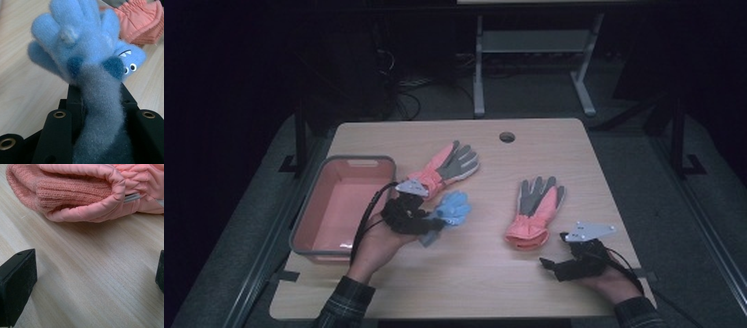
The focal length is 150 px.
(1) How far away from the viewer does point <137, 36> sit? Tell me briefly.
Solution: Along the camera's viewing axis, point <137, 36> is 22.5 cm out.
(2) What's the camera's distance to the glove at <80, 44>? Tell me briefly.
Solution: Relative to the camera, the glove at <80, 44> sits at a depth of 8.9 cm.
(3) Can you tell if point <104, 97> is closer to the camera than point <4, 69>?
Solution: yes
(4) What's the distance from my viewpoint to point <74, 35>? Tell me briefly.
Solution: Point <74, 35> lies at roughly 9.0 cm from the camera.
(5) Find the distance between point <152, 48> and the camera. Tell me briefly.
Solution: Point <152, 48> has a depth from the camera of 26.9 cm.
(6) Along the viewing direction, how far away is point <160, 73>? Tell me briefly.
Solution: Relative to the camera, point <160, 73> sits at a depth of 24.8 cm.
(7) Checking: how far is point <148, 71> from my camera right now? Tell me briefly.
Solution: Point <148, 71> sits 24.5 cm from the camera.
